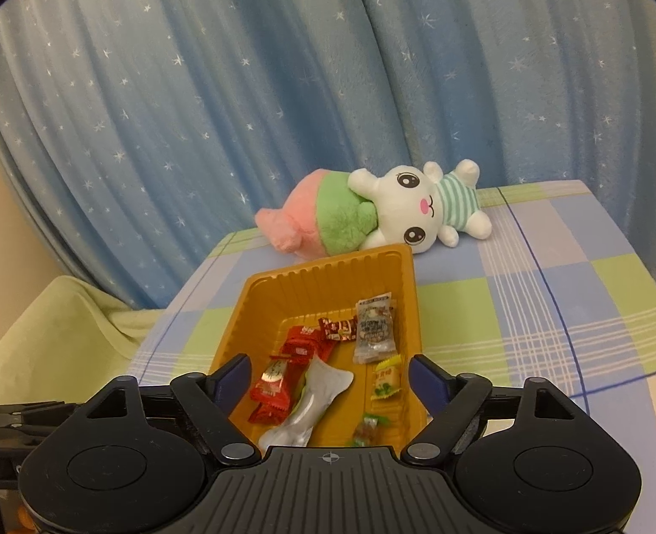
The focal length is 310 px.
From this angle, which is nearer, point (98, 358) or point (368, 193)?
point (368, 193)

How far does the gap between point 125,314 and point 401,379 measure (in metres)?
1.191

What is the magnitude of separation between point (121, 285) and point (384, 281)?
1.187 meters

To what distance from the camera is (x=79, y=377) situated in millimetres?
915

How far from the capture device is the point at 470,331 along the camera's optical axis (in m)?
0.308

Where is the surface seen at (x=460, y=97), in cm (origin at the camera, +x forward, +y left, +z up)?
(51.9, -25.6, 33.5)

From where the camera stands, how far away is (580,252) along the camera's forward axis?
12.52 inches

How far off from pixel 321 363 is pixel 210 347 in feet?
0.687

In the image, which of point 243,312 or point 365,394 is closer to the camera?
point 365,394

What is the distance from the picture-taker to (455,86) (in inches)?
20.04

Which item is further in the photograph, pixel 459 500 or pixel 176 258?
pixel 176 258

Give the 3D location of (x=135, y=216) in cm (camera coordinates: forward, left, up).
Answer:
(86.9, 61.0, 16.6)

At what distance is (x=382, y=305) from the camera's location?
35.4 centimetres

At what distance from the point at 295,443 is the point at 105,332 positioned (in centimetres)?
120.5

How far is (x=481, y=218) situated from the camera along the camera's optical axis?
0.401 meters

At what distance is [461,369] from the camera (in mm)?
278

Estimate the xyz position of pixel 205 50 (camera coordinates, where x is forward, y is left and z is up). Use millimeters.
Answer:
(519, 257, 459)

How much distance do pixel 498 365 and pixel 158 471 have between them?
30.0 cm

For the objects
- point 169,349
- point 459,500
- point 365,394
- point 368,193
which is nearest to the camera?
point 459,500

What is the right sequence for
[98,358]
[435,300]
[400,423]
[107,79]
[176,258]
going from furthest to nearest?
[98,358] > [176,258] > [107,79] > [435,300] > [400,423]

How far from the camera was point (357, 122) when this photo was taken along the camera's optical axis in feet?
1.694

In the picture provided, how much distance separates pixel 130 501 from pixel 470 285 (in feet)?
1.260

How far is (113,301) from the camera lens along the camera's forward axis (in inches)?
44.54
